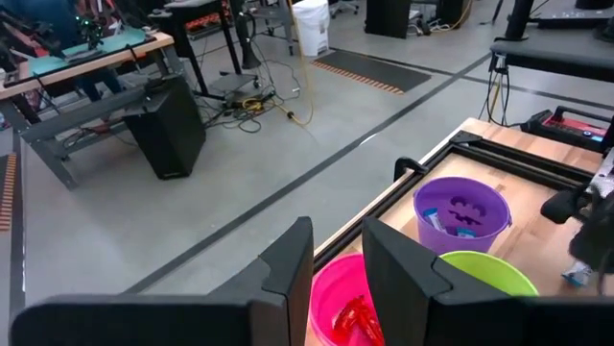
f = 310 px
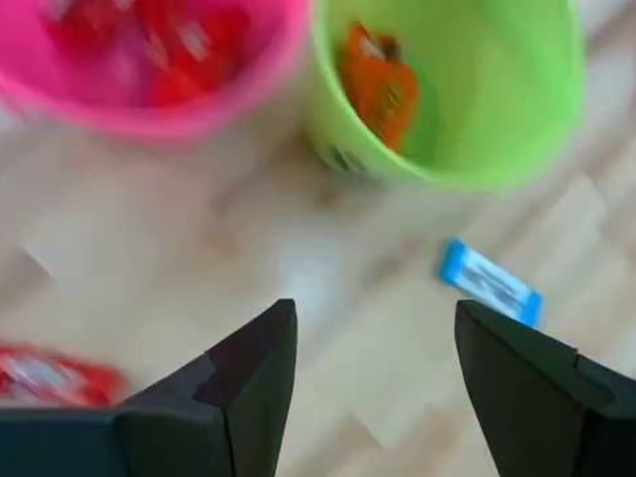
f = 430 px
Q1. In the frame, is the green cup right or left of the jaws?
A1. right

